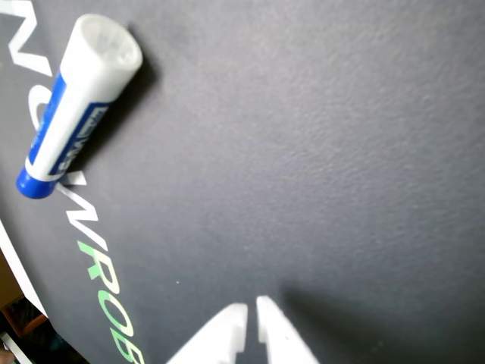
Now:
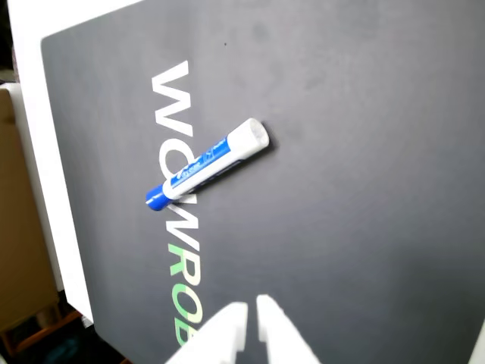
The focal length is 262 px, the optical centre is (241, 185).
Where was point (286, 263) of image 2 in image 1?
[211, 274]
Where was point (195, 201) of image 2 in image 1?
[84, 181]
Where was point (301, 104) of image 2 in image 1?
out of view
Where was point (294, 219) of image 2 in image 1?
[209, 205]
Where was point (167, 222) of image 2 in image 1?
[68, 212]
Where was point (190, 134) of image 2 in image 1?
[49, 73]
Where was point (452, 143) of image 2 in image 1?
out of view
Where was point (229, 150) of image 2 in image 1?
[65, 86]
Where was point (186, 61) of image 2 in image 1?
out of view
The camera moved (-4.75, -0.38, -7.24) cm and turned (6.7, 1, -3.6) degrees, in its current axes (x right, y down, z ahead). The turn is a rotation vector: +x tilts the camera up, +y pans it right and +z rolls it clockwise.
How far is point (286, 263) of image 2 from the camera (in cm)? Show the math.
In image 1: (211, 274)
Lens distortion: small
With the camera's turn undone = (211, 274) rotated by (-6.7, -1, 3.6) degrees = (198, 308)
Disparity in x = 198 - 286 = -88 px
Pixels from centre = 198 - 241 = -43 px
Depth = (focal length * move right - pixels from centre * move ahead) / disparity = (262 * (-4.75) - (-43) * (-7.24)) / (-88) = (-1244.5 - 311.32) / (-88) = -1555.82 / (-88) = 17.7 cm
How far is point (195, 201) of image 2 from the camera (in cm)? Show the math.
In image 1: (84, 181)
Lens distortion: small
With the camera's turn undone = (84, 181) rotated by (-6.7, -1, 3.6) degrees = (77, 202)
Disparity in x = 77 - 195 = -118 px
Pixels from centre = 77 - 241 = -164 px
Depth = (focal length * move right - pixels from centre * move ahead) / disparity = (262 * (-4.75) - (-164) * (-7.24)) / (-118) = (-1244.5 - 1187.36) / (-118) = -2431.86 / (-118) = 20.6 cm
